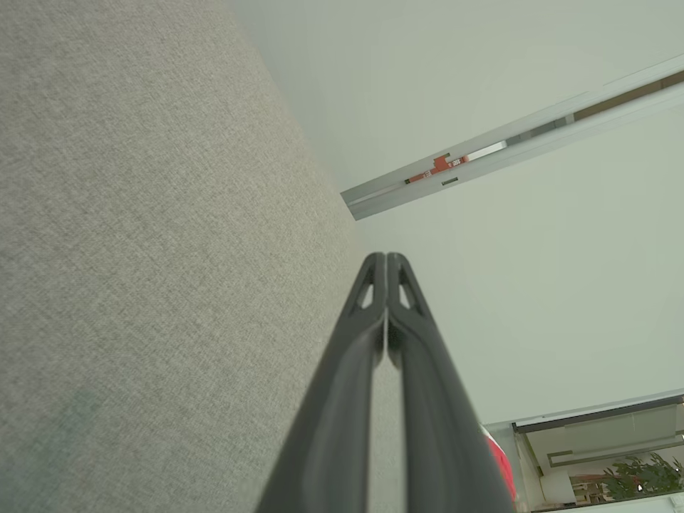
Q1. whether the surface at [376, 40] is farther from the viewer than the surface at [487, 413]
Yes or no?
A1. No

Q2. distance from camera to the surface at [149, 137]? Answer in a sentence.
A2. The distance between the lens and the surface at [149, 137] is 8.3 in.

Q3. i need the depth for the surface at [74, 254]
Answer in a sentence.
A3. From where the picture was taken, the surface at [74, 254] is about 6.3 in away.

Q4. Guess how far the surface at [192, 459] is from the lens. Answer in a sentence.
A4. As far as I can tell, the surface at [192, 459] is 7.1 in from the camera.

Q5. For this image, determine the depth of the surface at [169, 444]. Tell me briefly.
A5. The depth at the surface at [169, 444] is 6.8 in.

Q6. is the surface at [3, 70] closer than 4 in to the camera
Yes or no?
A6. No

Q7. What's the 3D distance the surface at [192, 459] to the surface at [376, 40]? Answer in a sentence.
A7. The actual distance between the surface at [192, 459] and the surface at [376, 40] is close to 26.5 in.

